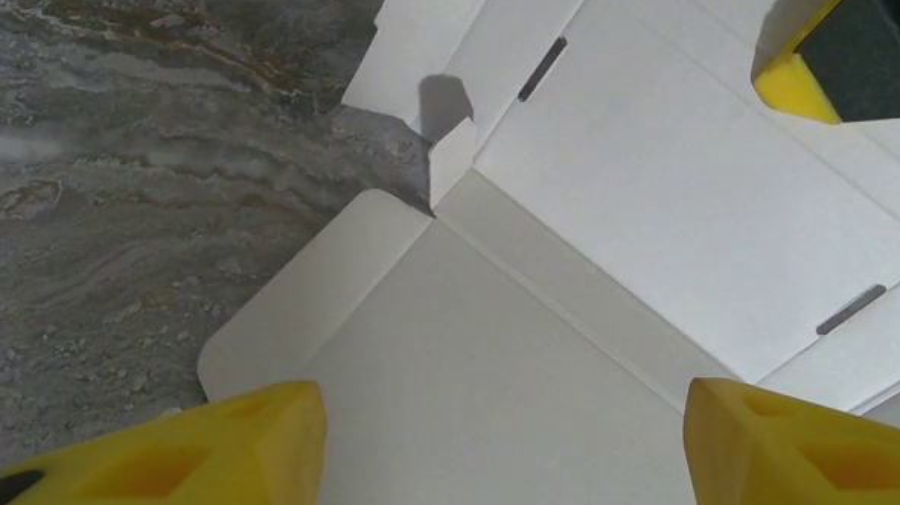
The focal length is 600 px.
Distance from the fingertips to the white cardboard at (641,233): twenty-four centimetres.
